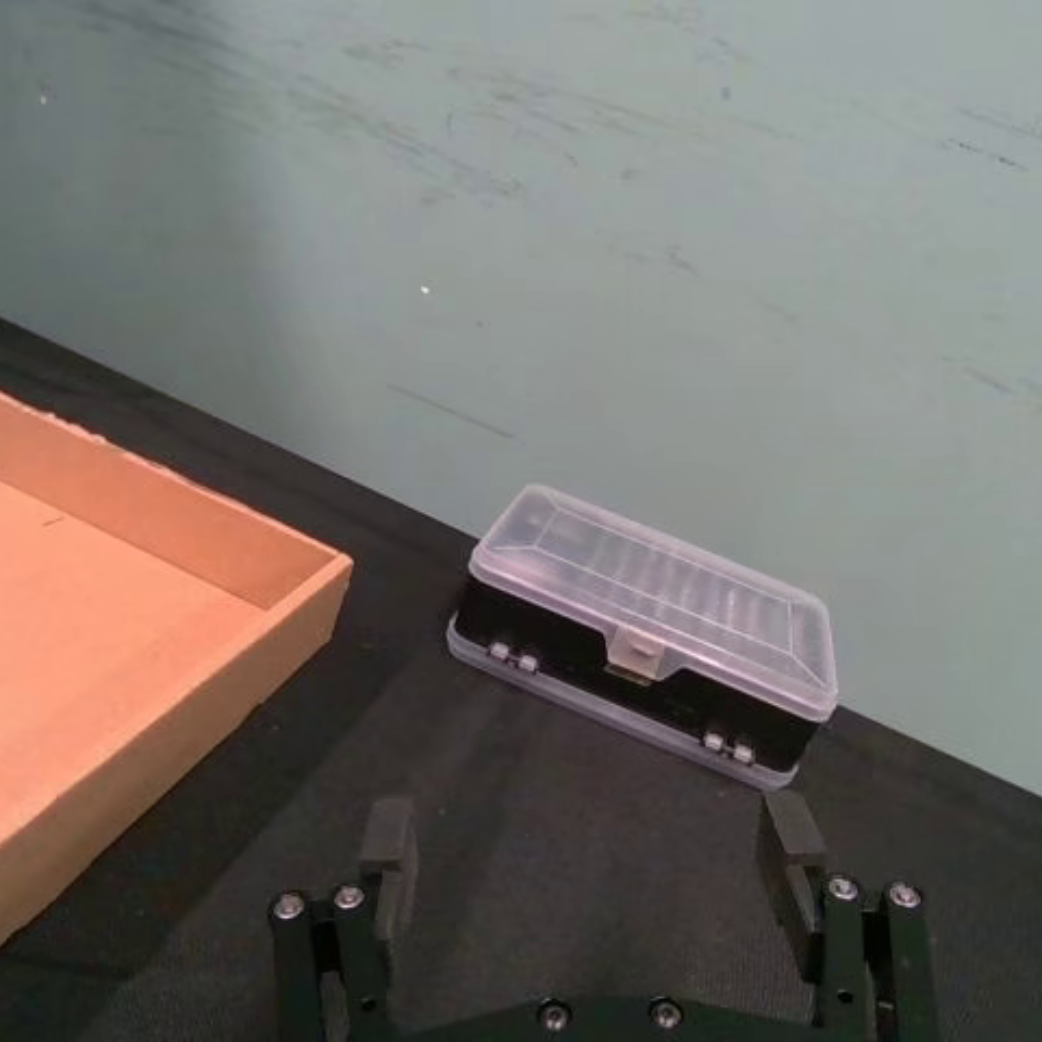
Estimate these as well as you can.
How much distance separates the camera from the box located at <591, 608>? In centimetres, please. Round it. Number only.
34
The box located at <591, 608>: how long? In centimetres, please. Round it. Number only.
15
